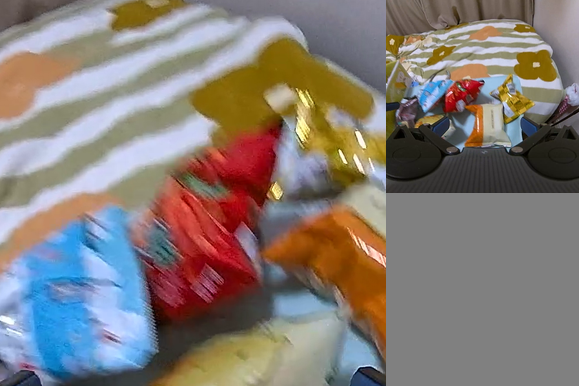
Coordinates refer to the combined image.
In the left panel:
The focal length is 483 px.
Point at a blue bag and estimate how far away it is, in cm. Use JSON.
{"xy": [76, 300], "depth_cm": 20.7}
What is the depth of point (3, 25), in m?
1.147
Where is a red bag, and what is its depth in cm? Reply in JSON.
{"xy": [206, 229], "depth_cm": 22.7}
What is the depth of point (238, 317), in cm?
27.6
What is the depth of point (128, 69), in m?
0.823
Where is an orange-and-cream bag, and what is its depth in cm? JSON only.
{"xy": [380, 281], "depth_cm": 22.5}
